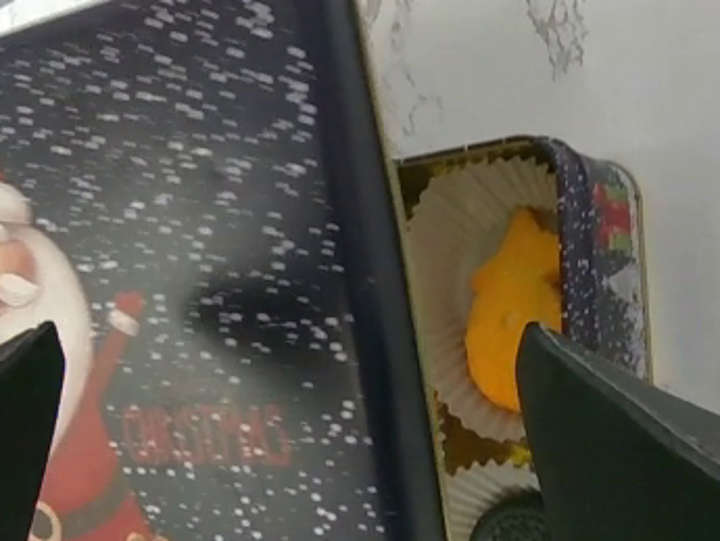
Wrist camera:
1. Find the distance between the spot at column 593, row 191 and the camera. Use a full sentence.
The scene depth at the spot at column 593, row 191 is 0.225 m.
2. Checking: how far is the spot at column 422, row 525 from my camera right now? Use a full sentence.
From the viewpoint of this photo, the spot at column 422, row 525 is 0.156 m away.
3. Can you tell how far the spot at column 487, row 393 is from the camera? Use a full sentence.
Along the camera's viewing axis, the spot at column 487, row 393 is 0.259 m out.
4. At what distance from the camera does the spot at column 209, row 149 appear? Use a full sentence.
The camera sees the spot at column 209, row 149 at a depth of 0.155 m.
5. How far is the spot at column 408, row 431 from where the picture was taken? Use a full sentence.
The estimated depth of the spot at column 408, row 431 from the camera is 0.153 m.
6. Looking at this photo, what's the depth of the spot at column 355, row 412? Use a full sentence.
The spot at column 355, row 412 is at a depth of 0.151 m.
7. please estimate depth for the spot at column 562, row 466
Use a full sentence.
The image puts the spot at column 562, row 466 at a depth of 0.131 m.
